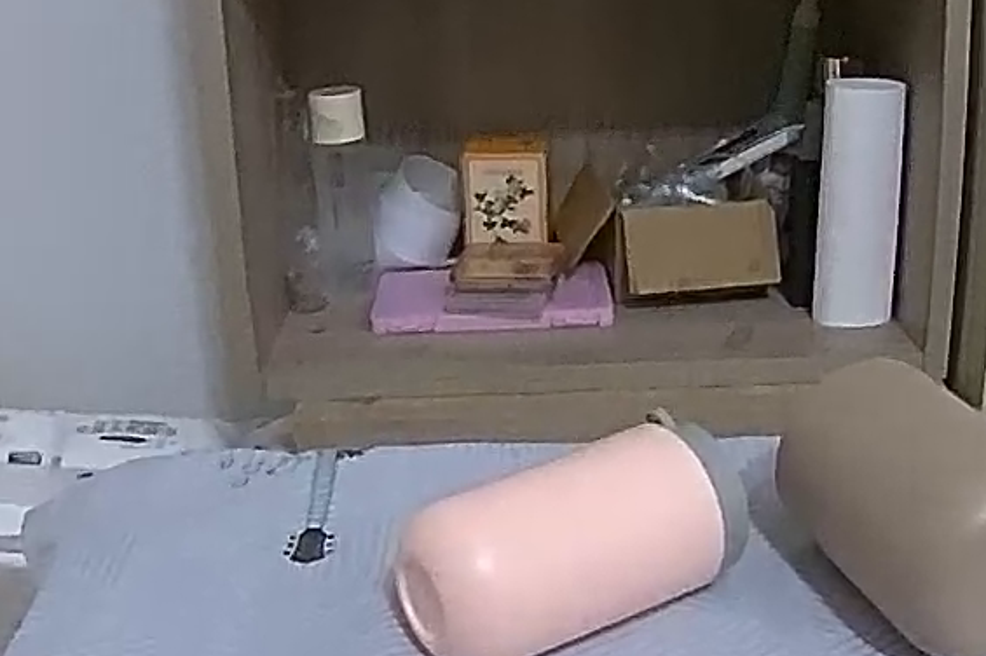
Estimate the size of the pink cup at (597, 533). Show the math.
Physical size ≈ 12.5 cm
Edge pixels: (399, 613), (736, 478)
Size in pixels = √((736 − 399)² + (613 − 478)²) = 363 px
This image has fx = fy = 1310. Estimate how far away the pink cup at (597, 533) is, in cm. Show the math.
Depth = focal length × physical size ÷ size in pixels = 1310 × 12.5 ÷ 363 = 45.1 cm
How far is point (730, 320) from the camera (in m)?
0.948
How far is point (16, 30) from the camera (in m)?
1.098
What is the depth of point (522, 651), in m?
0.423
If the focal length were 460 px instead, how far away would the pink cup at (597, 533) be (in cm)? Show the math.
Depth = focal length × physical size ÷ size in pixels = 460 × 12.5 ÷ 363 = 15.8 cm
